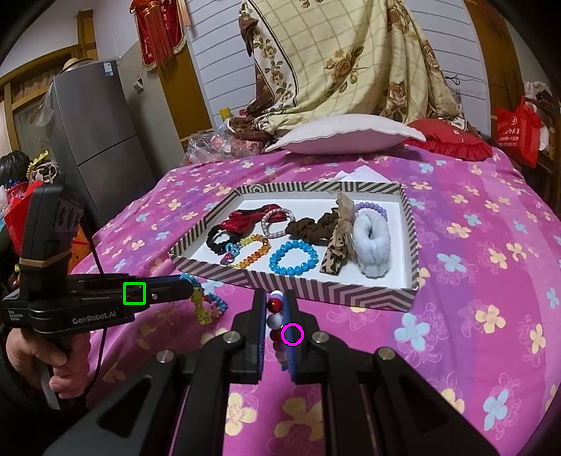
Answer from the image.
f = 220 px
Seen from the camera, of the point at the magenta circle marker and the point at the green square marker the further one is the point at the green square marker.
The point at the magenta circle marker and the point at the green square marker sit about 12.1 cm from each other.
